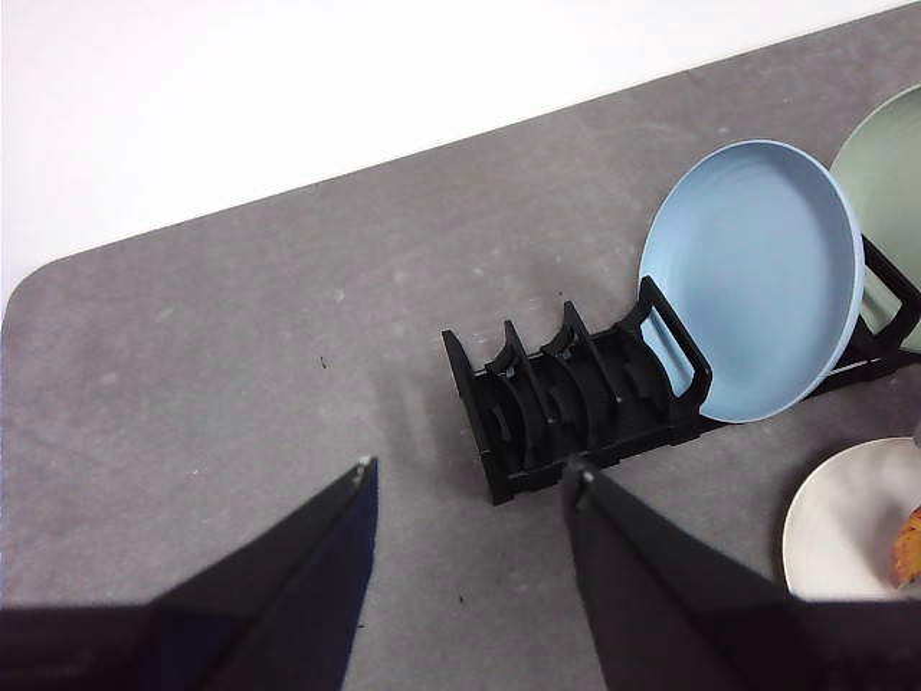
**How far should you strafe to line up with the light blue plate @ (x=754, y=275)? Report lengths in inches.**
The left/right gap between the gripper fingers and the light blue plate @ (x=754, y=275) measures 8.2 in to the right.

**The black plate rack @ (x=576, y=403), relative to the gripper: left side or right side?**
The lateral correction needed for the black plate rack @ (x=576, y=403) is to the right.

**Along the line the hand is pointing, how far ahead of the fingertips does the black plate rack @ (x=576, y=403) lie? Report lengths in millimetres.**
Along where the gripper points, the separation between its tips and the black plate rack @ (x=576, y=403) is 366 mm.

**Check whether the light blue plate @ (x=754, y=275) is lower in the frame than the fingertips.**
Nope.

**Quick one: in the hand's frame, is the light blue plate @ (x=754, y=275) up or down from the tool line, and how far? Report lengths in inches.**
For the arm to point straight at the light blue plate @ (x=754, y=275), its up/down shift in the end effector's frame is 1.9 in down.

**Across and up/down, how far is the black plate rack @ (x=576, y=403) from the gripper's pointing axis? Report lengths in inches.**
In the end effector's frame, pointing the fingers straight at the black plate rack @ (x=576, y=403) calls for a shift of 3.3 in to the right and 6.2 in down.

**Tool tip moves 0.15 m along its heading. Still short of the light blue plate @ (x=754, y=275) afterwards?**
yep

